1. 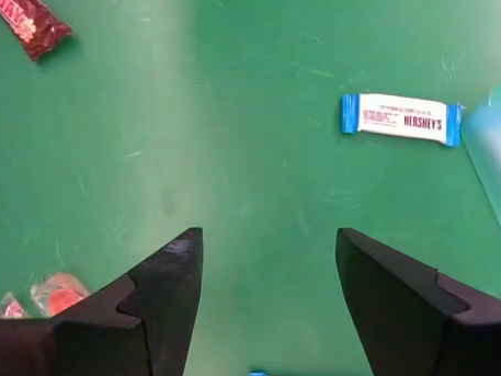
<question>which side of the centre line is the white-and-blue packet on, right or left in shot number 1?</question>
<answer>right</answer>
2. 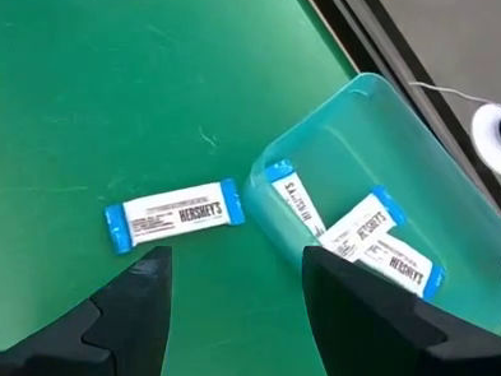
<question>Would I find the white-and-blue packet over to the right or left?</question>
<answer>left</answer>
